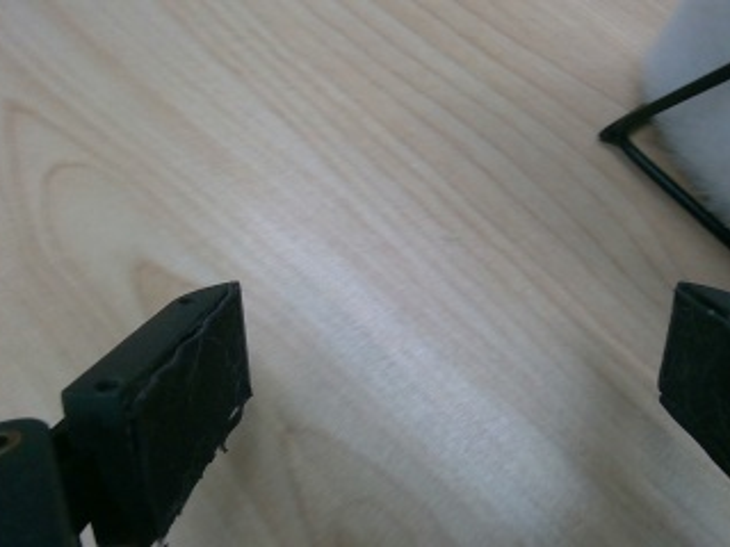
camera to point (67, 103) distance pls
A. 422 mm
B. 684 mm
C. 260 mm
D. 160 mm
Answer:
D
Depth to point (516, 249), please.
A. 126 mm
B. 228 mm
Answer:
A
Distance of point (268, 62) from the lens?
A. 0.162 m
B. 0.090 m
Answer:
A
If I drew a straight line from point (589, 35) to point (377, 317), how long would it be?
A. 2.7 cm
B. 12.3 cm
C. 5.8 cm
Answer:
B
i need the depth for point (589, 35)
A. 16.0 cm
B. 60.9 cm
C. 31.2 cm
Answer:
A
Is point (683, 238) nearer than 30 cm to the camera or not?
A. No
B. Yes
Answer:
B
